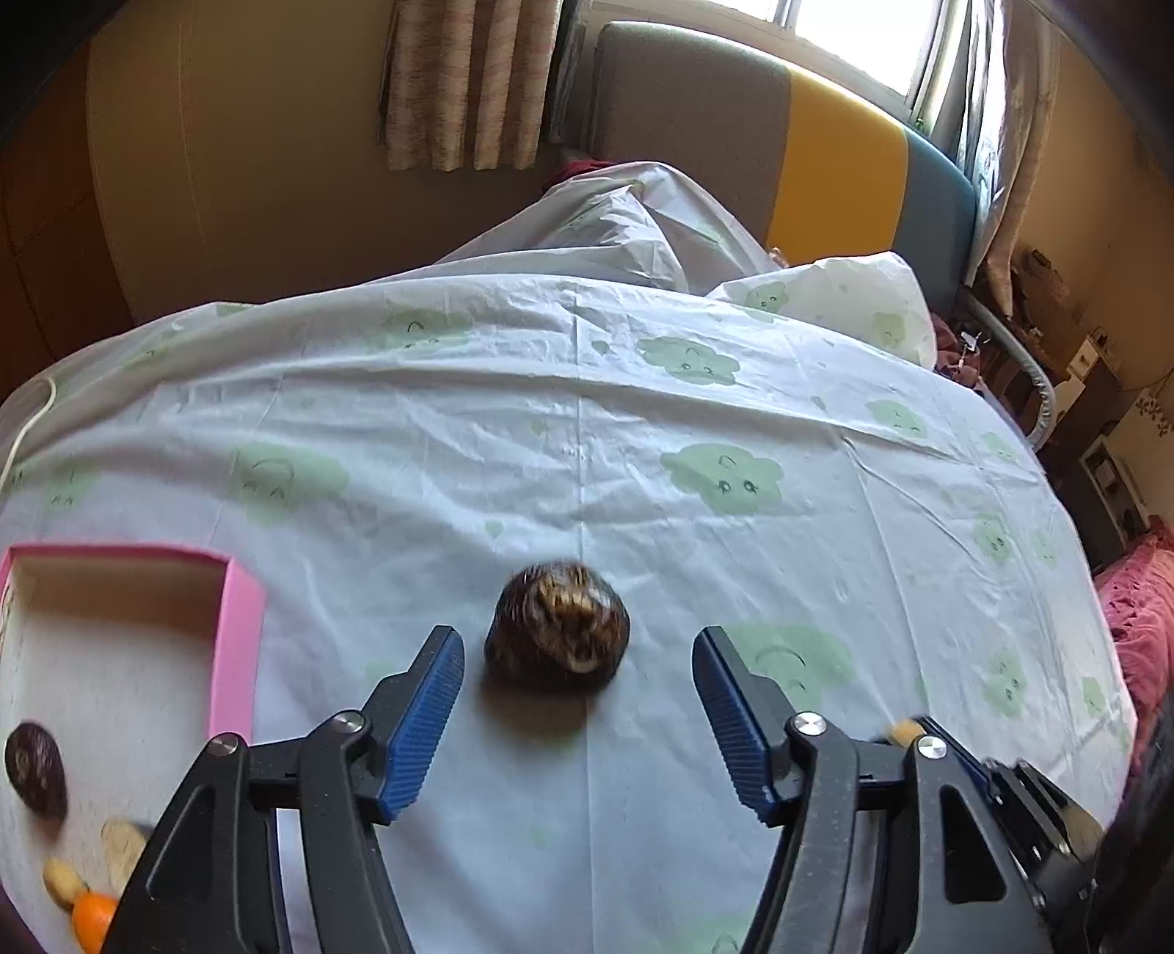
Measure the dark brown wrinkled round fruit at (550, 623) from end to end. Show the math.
True span ≈ 4.4 cm
Opposite edges: (496, 606), (626, 648)
Span in the image = √((626 - 496)² + (648 - 606)²) = 137 px
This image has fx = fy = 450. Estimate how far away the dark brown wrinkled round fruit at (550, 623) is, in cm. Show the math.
Depth = focal length × true span / span in the image = 450 × 4.4 / 137 = 14.5 cm
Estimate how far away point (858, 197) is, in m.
0.689
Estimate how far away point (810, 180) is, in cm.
67.0
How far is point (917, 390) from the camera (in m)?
0.317
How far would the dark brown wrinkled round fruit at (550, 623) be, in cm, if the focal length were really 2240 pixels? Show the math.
Depth = focal length × true span / span in the image = 2240 × 4.4 / 137 = 71.9 cm
